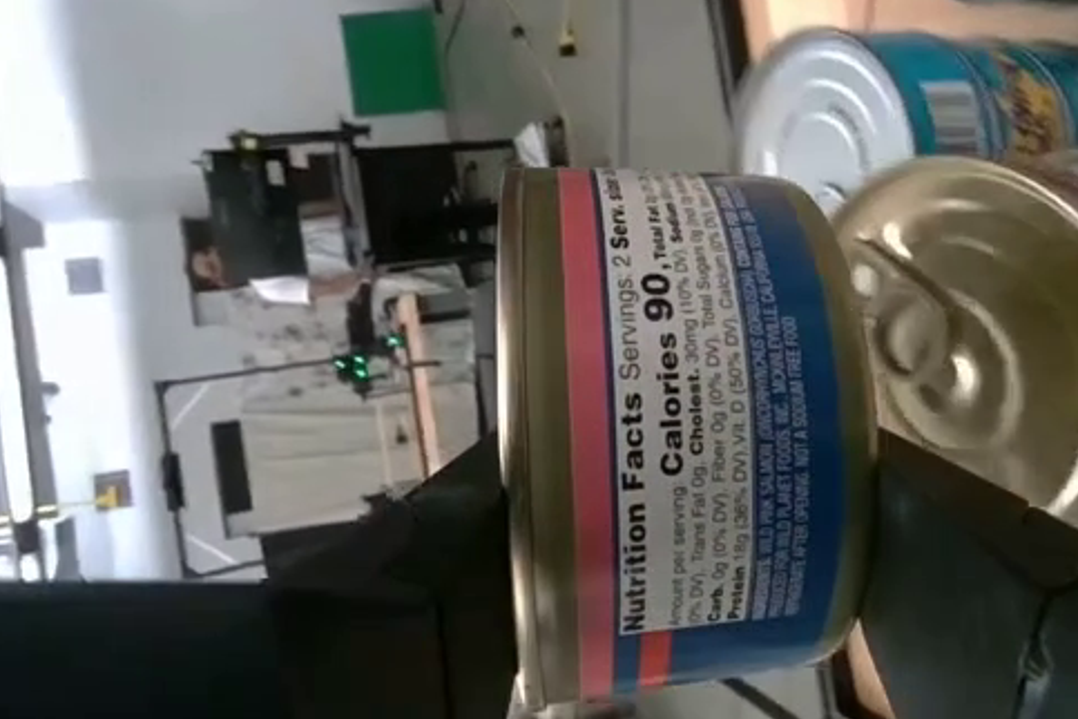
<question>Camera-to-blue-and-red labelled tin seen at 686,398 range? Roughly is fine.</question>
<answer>Roughly 79 mm from the viewpoint.</answer>
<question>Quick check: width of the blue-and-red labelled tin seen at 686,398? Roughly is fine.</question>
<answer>Around 42 mm across.</answer>
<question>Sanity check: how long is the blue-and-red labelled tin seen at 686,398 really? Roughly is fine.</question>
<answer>64 mm or so.</answer>
